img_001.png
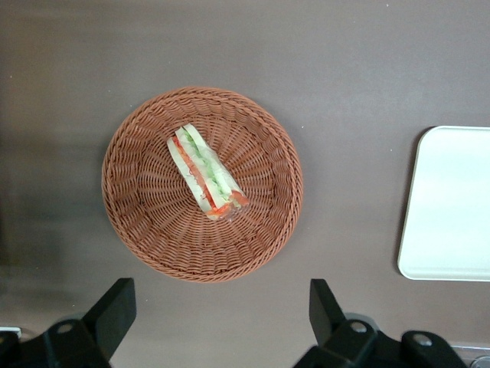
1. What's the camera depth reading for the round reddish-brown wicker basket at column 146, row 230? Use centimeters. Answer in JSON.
{"result_cm": 47.7}
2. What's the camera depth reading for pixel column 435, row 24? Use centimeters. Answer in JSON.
{"result_cm": 42.9}
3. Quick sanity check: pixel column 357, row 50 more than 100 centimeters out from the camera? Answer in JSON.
{"result": false}
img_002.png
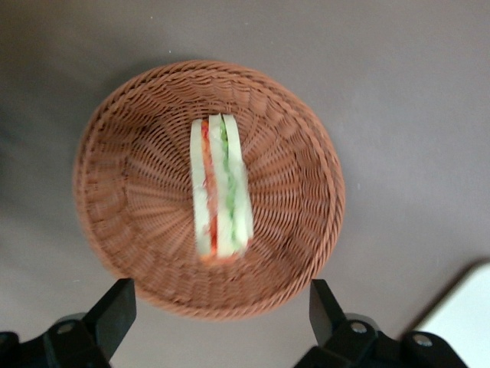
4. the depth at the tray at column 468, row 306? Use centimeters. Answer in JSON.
{"result_cm": 39.1}
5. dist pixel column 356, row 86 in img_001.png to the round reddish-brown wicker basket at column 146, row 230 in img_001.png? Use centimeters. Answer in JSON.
{"result_cm": 39.7}
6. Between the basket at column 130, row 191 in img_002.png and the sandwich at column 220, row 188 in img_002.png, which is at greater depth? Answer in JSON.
{"result": "basket"}
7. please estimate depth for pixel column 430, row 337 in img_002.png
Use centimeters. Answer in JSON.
{"result_cm": 9.4}
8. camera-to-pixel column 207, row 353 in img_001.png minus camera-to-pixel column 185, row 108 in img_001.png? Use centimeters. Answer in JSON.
{"result_cm": 14.7}
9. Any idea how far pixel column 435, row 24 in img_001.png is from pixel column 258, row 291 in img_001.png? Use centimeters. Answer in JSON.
{"result_cm": 50.5}
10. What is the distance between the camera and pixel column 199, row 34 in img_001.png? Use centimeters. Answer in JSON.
{"result_cm": 43.1}
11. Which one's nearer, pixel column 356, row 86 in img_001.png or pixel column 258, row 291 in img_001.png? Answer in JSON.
{"result": "pixel column 356, row 86 in img_001.png"}
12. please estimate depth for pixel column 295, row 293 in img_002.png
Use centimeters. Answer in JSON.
{"result_cm": 33.9}
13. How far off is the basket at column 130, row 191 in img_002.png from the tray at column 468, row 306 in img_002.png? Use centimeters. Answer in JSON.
{"result_cm": 46.2}
